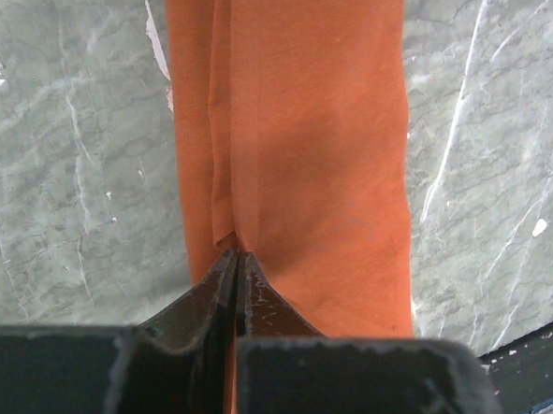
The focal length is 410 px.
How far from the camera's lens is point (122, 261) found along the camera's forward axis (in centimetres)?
15.0

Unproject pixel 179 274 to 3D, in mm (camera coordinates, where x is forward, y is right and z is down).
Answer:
(160, -39, 27)

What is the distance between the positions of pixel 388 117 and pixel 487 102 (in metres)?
0.056

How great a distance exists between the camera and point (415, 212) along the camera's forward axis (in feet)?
0.633

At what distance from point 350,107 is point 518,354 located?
20.4cm

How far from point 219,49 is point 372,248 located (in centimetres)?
10.6

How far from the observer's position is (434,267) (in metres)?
0.209

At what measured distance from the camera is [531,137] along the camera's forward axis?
20.5cm

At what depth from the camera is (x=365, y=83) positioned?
15.8cm

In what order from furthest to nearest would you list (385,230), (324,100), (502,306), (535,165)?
(502,306) > (535,165) > (385,230) > (324,100)

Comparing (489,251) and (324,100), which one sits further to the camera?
(489,251)

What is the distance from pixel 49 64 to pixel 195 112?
0.157ft

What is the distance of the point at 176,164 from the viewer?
147mm

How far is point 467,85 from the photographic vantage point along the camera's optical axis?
181 mm

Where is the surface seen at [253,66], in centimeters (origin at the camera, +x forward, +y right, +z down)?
(14.3, -0.8, -5.0)

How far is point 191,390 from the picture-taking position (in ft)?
0.163

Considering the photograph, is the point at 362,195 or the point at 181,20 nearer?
the point at 181,20

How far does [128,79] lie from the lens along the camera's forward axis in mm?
132

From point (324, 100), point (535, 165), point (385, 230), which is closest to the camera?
point (324, 100)

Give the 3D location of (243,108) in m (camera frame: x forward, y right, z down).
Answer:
(0.147, -0.012, -0.036)

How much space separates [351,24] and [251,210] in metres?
0.078

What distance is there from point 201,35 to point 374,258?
11.8cm

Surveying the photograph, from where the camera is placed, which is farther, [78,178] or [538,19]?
[538,19]
